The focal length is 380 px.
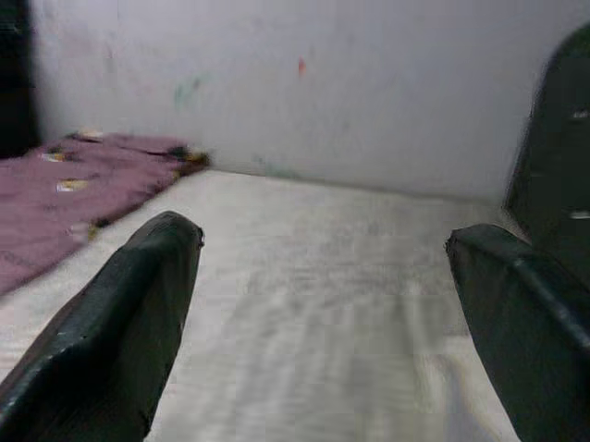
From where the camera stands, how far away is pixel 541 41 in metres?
0.990

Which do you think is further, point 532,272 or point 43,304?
point 43,304

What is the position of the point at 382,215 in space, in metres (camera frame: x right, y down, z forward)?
(0.254, -0.014, 1.104)

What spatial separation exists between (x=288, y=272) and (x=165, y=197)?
21.76 inches

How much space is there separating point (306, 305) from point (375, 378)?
0.650 ft

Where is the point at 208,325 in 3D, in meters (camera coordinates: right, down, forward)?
(-0.156, 0.189, 0.682)

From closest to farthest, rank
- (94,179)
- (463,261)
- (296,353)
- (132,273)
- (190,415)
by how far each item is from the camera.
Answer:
(132,273)
(463,261)
(190,415)
(296,353)
(94,179)

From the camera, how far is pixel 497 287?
0.079 metres

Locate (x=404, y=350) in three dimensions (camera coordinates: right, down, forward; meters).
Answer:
(0.187, 0.222, 0.648)

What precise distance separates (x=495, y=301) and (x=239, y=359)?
59.1cm

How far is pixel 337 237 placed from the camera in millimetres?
989

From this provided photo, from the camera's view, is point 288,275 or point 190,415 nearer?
point 190,415

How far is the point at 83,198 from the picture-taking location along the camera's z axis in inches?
42.61

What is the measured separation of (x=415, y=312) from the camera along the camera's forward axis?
29.12 inches

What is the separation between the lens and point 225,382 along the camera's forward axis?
0.575 meters

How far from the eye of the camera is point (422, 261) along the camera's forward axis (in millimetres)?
897

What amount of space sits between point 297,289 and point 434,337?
0.275 meters

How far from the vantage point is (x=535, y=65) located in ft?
3.333

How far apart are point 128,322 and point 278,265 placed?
2.645 feet

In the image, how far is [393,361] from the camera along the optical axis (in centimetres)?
62.9

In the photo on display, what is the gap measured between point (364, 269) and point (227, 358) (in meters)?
0.378

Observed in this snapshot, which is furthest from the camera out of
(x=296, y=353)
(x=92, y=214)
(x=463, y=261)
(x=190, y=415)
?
(x=92, y=214)

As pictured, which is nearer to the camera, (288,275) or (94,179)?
(288,275)
